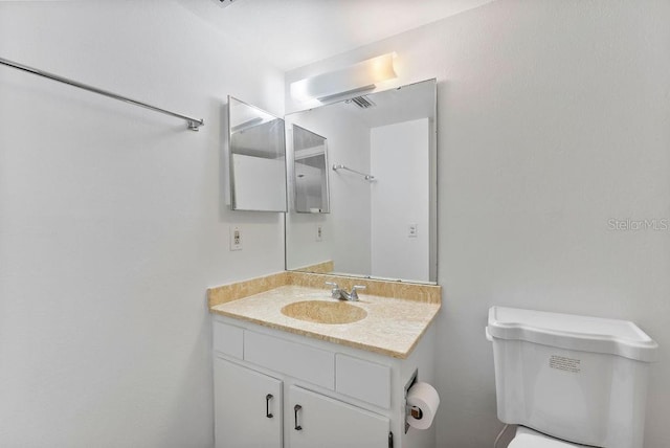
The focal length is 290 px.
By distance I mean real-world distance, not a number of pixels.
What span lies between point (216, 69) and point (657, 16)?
1873mm

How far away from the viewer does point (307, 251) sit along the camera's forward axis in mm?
1872

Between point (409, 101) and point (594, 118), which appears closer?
point (594, 118)

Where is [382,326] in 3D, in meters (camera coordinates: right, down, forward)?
(0.20, 0.42, 1.17)

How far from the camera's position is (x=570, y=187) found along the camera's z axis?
1.19 meters

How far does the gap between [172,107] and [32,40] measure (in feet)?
1.47

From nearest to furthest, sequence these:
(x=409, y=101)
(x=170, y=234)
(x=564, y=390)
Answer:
(x=564, y=390) → (x=170, y=234) → (x=409, y=101)

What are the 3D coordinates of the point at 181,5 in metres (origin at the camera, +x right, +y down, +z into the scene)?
(-0.71, -1.02, 1.33)

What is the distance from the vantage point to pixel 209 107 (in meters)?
1.45

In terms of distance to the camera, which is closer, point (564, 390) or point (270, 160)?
point (564, 390)

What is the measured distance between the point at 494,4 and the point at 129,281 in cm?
200

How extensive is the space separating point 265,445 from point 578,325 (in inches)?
54.2

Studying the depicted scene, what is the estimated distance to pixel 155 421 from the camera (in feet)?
3.99

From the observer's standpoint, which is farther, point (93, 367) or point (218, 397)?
point (218, 397)

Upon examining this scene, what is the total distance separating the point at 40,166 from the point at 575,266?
6.60 feet

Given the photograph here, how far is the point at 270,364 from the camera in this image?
49.1 inches

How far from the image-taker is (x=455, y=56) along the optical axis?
1403mm

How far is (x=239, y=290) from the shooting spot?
1572 millimetres

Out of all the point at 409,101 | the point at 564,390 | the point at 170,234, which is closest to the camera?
the point at 564,390

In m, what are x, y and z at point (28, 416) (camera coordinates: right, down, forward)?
(-0.97, 0.61, 0.91)

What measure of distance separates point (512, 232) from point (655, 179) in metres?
0.50

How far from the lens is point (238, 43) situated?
159 cm

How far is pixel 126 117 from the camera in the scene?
1.14 metres
